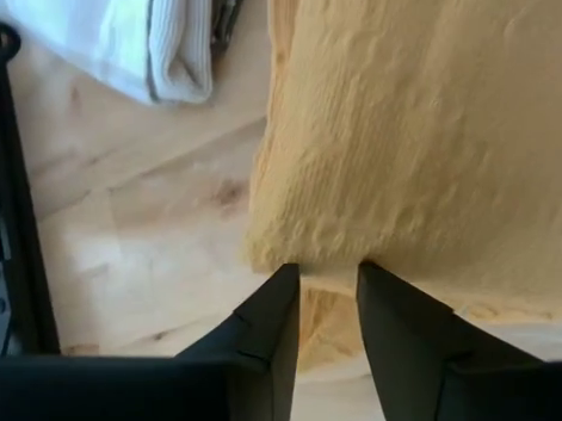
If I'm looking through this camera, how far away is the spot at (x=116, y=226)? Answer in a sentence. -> The camera is separated from the spot at (x=116, y=226) by 237 mm.
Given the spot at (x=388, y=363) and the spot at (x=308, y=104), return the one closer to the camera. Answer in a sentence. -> In the depth comparison of the spot at (x=388, y=363) and the spot at (x=308, y=104), the closer one is the spot at (x=388, y=363).
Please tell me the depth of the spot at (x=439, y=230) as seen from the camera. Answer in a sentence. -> From where the picture was taken, the spot at (x=439, y=230) is about 111 mm away.
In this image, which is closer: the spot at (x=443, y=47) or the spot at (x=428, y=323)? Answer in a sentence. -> Of the two, the spot at (x=443, y=47) and the spot at (x=428, y=323), the one nearest the camera is the spot at (x=428, y=323).
